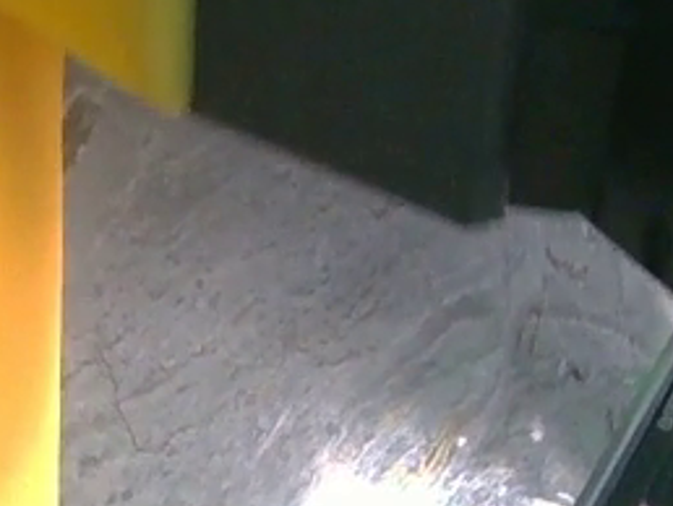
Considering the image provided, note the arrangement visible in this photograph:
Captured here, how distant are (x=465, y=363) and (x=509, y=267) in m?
0.030

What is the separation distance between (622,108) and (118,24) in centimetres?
5.3

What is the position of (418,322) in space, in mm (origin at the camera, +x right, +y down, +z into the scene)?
(18, 15, 232)

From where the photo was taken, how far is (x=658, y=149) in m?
0.105

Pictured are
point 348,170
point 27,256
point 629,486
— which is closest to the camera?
point 348,170

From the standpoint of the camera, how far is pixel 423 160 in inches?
3.98

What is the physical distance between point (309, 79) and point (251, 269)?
0.084m

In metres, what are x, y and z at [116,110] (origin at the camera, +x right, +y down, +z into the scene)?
(-0.032, -0.021, 0.146)

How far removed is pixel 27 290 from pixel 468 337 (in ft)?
0.467

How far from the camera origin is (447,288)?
24.2cm

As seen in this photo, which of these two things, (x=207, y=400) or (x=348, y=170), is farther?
(x=207, y=400)

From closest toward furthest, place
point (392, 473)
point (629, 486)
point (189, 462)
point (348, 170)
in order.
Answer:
1. point (348, 170)
2. point (189, 462)
3. point (392, 473)
4. point (629, 486)

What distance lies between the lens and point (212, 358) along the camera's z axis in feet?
0.566

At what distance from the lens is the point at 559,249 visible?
0.296 m

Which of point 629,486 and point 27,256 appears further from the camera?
point 629,486

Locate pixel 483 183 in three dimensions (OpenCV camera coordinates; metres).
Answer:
(0.014, -0.007, 0.102)

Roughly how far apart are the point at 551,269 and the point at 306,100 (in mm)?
206

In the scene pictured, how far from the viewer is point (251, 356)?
7.16 inches

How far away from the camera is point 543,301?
292 mm

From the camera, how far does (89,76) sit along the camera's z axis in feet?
0.460

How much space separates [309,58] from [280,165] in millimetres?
84

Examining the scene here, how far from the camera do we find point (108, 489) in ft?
0.511
